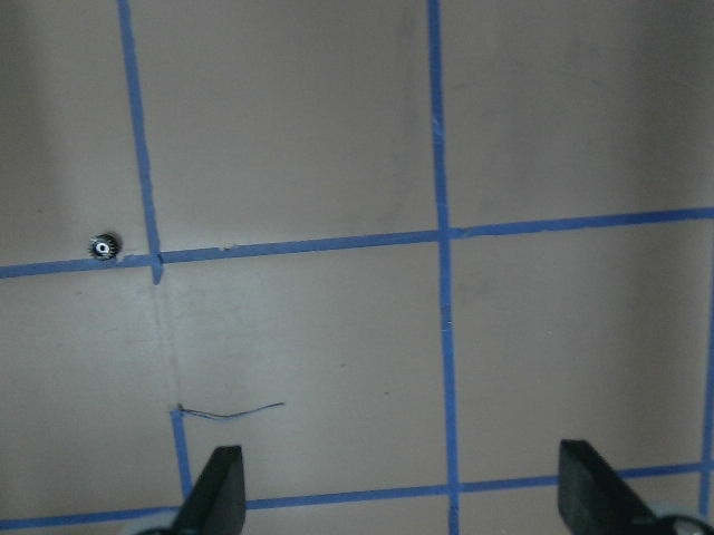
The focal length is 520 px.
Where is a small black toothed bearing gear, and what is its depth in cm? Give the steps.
Pixel: (105, 244)
Opposite edges: (89, 250), (118, 243)
Size in pixels = sqrt((118 - 89)^2 + (250 - 243)^2) = 30 px
Actual size: about 2.4 cm
Depth = focal length * actual size / size in pixels = 520 * 2.4 / 30 = 41.6 cm
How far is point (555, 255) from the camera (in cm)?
44.7
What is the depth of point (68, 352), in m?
0.457
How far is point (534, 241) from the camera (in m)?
0.445
